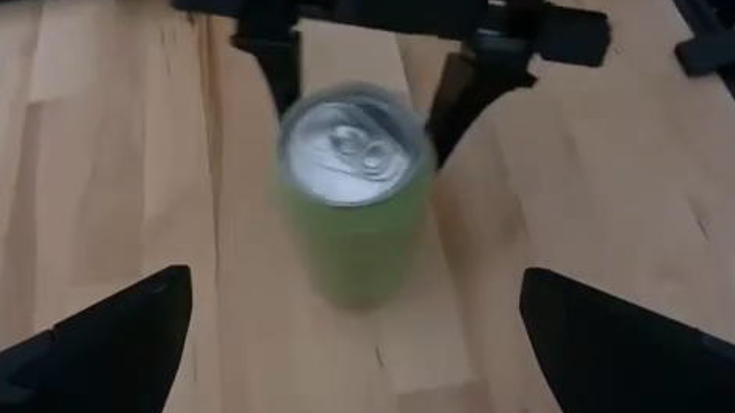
<question>How far forward is the can, measured from the fingertips along where the gripper points?
A: 3.3 inches B: 2.1 inches C: 5.3 inches D: 1.3 inches</question>
<answer>A</answer>
